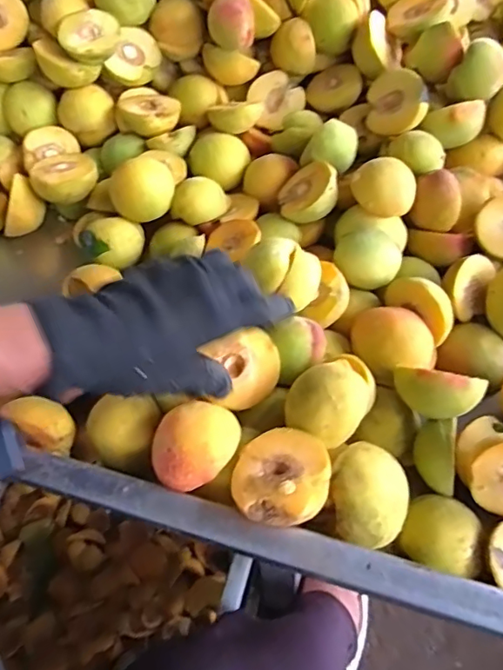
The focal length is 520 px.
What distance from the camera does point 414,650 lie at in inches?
27.16

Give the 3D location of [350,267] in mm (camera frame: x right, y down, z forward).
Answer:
(88, -61, 463)

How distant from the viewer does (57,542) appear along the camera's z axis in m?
0.61

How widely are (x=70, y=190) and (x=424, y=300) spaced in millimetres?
360

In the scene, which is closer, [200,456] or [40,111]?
[200,456]

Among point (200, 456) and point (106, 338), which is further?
point (200, 456)

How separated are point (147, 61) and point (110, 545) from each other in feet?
1.77

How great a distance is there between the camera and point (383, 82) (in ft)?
1.68

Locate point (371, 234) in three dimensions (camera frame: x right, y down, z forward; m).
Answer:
(0.106, -0.090, 0.461)

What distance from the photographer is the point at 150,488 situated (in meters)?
0.35

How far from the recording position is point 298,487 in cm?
32.1

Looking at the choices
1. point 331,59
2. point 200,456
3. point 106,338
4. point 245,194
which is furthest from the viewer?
point 331,59

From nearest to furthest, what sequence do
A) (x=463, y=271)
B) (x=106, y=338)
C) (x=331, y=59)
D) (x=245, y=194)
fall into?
1. (x=106, y=338)
2. (x=463, y=271)
3. (x=245, y=194)
4. (x=331, y=59)

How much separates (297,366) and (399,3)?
0.44 meters

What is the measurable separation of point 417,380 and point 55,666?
1.555 feet

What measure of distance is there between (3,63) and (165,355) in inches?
16.96

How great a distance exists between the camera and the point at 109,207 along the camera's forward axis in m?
0.53

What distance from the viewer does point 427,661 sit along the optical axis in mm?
681

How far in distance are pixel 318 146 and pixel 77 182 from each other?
0.803 feet

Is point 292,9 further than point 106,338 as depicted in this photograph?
Yes

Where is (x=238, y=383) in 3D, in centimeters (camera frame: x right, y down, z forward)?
(-1.0, 3.5, 38.7)

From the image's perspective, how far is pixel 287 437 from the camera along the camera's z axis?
352mm

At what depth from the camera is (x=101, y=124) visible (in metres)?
0.57
